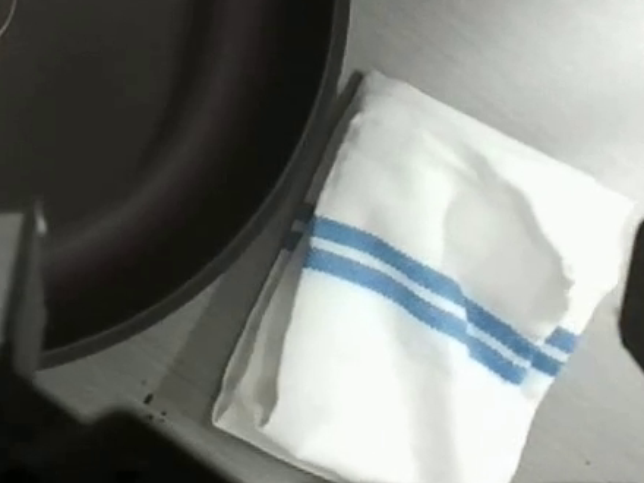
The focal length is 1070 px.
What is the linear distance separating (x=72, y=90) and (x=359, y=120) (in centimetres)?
13.2

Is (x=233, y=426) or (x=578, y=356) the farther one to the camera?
(x=578, y=356)

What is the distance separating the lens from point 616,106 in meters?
0.555

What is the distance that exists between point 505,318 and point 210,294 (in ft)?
0.465

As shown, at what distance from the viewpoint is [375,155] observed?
49.9 centimetres

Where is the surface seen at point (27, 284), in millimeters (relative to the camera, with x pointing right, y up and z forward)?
(-38, -6, 135)

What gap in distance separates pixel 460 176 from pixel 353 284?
0.077 metres

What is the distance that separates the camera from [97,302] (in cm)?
45.9

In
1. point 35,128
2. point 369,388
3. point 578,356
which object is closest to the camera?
point 35,128

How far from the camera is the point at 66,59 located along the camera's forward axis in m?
0.462

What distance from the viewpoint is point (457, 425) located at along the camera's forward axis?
53.1 centimetres

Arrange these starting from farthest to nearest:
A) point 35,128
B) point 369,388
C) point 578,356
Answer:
point 578,356 > point 369,388 > point 35,128

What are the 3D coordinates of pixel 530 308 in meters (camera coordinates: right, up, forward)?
(0.097, -0.031, 0.546)

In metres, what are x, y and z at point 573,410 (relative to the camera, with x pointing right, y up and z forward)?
(0.120, -0.081, 0.571)

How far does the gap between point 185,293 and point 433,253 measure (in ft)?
0.422

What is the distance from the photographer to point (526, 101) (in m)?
0.540

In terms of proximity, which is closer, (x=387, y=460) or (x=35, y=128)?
(x=35, y=128)

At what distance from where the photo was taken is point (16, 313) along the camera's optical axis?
12.6cm

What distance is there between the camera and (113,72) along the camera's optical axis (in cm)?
47.1

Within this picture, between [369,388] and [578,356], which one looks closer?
[369,388]

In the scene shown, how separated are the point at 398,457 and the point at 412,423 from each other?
1.6 centimetres

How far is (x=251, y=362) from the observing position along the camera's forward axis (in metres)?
0.500

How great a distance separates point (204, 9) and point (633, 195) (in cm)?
23.3
